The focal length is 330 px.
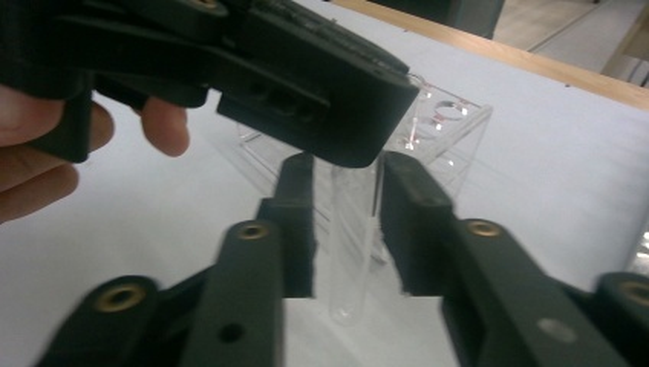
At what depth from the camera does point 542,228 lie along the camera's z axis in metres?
0.214

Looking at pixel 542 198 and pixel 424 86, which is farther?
pixel 542 198

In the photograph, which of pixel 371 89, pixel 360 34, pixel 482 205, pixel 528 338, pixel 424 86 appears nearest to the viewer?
pixel 528 338

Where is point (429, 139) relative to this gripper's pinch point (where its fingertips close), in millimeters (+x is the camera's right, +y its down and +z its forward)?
(44, -28, 54)

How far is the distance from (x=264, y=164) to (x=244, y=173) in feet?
0.055

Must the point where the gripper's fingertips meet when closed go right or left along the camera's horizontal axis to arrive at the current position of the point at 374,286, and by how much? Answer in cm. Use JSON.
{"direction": "right", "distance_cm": 1.9}

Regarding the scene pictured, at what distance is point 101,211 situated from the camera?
223 mm

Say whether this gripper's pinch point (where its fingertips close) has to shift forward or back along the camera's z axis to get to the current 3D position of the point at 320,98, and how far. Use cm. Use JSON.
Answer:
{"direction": "back", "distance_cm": 3.6}

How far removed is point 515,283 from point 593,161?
0.906 feet

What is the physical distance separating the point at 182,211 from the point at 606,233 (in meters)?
0.277

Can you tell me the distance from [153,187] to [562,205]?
0.288 meters

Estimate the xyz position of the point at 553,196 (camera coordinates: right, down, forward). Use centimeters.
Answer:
(16.2, 0.9, 23.4)

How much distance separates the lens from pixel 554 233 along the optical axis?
0.212m

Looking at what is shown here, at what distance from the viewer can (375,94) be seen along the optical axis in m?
0.074

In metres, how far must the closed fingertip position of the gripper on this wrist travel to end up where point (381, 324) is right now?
0.092

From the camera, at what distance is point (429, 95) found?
7.73 inches

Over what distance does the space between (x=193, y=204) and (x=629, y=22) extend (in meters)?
3.246

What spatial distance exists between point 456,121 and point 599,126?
0.207 metres

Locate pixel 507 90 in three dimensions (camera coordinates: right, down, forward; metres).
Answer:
(0.183, -0.092, 0.331)

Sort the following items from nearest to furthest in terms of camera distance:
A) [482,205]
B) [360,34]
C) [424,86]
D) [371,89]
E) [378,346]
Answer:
1. [371,89]
2. [378,346]
3. [424,86]
4. [482,205]
5. [360,34]

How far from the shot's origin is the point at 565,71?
1.319 ft

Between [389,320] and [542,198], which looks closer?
[389,320]

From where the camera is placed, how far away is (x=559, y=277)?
0.190m

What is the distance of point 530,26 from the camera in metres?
2.245

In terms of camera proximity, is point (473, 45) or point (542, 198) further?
point (473, 45)

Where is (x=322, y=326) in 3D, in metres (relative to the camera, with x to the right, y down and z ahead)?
(-0.001, 0.074, 0.171)

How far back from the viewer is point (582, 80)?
0.387 meters
